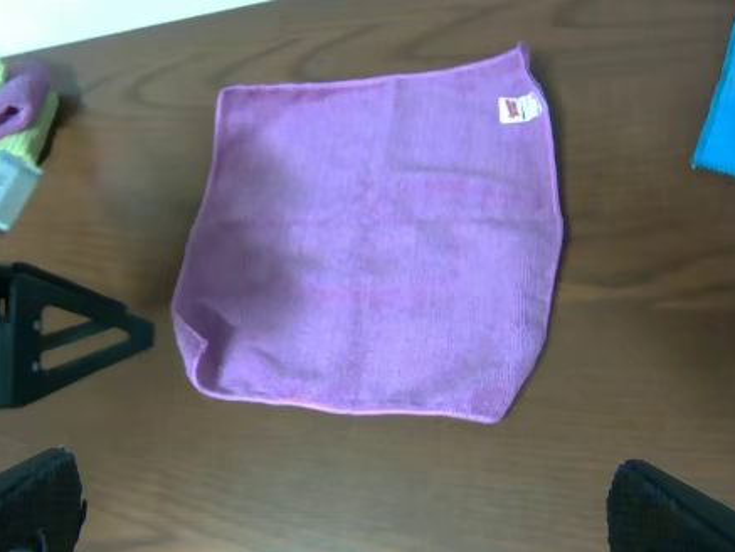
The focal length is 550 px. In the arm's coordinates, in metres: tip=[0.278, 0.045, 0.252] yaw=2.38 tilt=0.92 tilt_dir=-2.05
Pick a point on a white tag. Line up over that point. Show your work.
White tag: pixel (520, 110)
Spot straight below the gripper: (498, 538)
Offset right in the picture ≈ 0.052 m
Offset up in the picture ≈ 0.299 m
Picture right, in the arm's axes = (cos(yaw), sin(yaw)) = (cos(2.38), sin(2.38)) = (-0.724, 0.690)
Picture up, in the arm's axes = (-sin(yaw), cos(yaw)) = (-0.690, -0.724)
Move = offset right * picture right + offset up * picture up = 0.052 * (-0.724, 0.690) + 0.299 * (-0.690, -0.724) = (-0.244, -0.181) m
New position = tip + move = (0.278, 0.045) + (-0.244, -0.181) = (0.034, -0.136) m
Length of the move = sqrt((-0.244)^2 + (-0.181)^2) = 0.304 m
Lined up before the move (within 0.02 m)? 0.304 >= 0.02, so no
